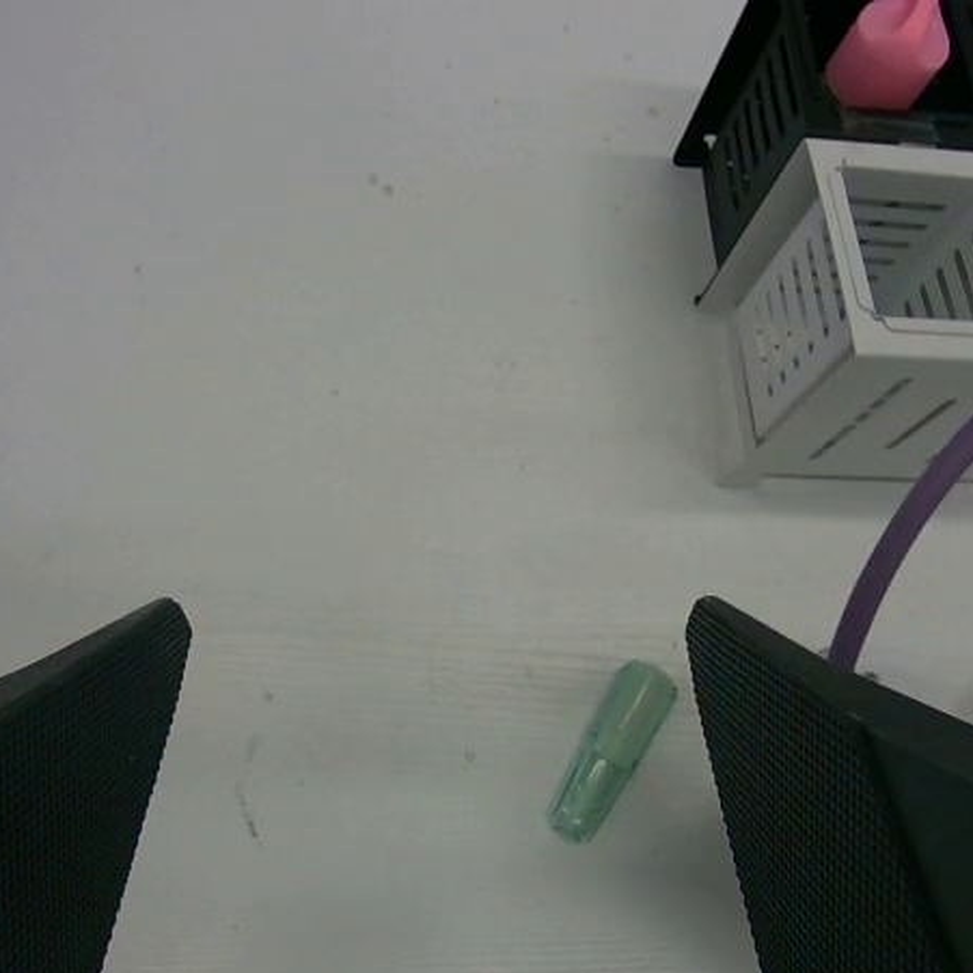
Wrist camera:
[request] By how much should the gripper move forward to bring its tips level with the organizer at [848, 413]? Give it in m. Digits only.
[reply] 0.194
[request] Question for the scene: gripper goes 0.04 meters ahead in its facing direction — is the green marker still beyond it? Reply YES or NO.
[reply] YES
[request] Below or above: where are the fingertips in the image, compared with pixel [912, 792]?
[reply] above
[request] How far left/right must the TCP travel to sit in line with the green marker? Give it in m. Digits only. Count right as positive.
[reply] 0.070
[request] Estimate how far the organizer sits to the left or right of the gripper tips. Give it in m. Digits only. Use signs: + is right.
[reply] 0.171
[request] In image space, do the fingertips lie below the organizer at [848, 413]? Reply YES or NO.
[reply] YES
